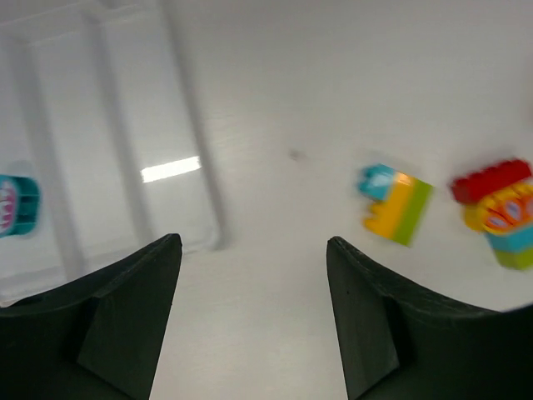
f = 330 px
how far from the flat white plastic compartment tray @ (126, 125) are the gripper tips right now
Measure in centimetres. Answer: 26
